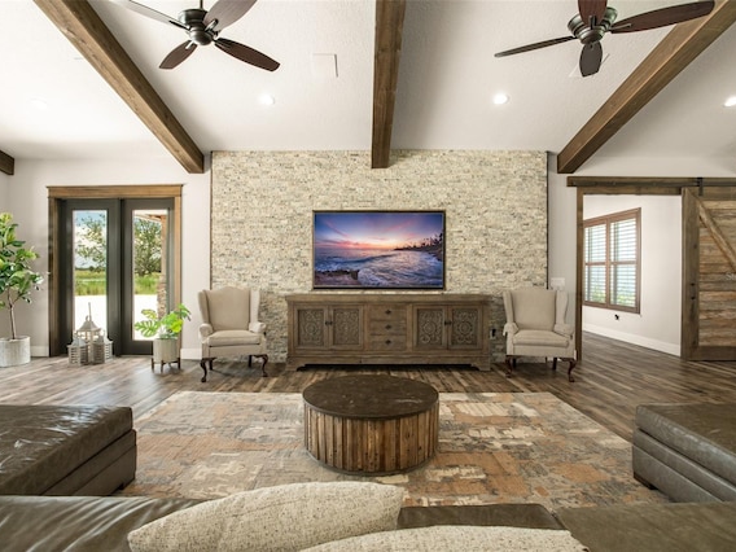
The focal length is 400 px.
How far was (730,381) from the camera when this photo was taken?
4.58m

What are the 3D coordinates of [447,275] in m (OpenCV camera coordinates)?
(1.08, -0.01, 5.48)

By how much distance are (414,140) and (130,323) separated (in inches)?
186

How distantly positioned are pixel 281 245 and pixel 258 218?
490 mm

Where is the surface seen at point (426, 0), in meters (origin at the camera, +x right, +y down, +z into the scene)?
(0.47, -2.21, 3.22)

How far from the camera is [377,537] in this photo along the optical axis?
696 millimetres

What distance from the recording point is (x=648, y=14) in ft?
8.72

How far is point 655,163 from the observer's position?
18.8ft

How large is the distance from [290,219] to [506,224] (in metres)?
2.94

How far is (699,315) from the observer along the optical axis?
227 inches

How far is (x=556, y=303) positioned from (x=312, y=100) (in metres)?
3.83

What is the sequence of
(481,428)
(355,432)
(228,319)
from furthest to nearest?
(228,319) > (481,428) > (355,432)

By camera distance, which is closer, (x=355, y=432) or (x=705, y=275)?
(x=355, y=432)

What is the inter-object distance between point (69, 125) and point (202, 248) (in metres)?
2.10

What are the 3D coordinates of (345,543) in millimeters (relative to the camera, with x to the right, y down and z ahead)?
(-39, 450, 670)

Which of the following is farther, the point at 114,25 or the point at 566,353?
the point at 566,353

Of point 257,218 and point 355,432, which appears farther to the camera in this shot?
point 257,218

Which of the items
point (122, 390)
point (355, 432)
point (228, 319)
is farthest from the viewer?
point (228, 319)

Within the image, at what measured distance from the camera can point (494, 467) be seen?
2408mm

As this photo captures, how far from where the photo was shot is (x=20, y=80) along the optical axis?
403 cm

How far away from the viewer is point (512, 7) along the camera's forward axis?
10.8 ft

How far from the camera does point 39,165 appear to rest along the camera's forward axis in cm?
557

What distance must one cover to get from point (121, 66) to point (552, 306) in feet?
17.6
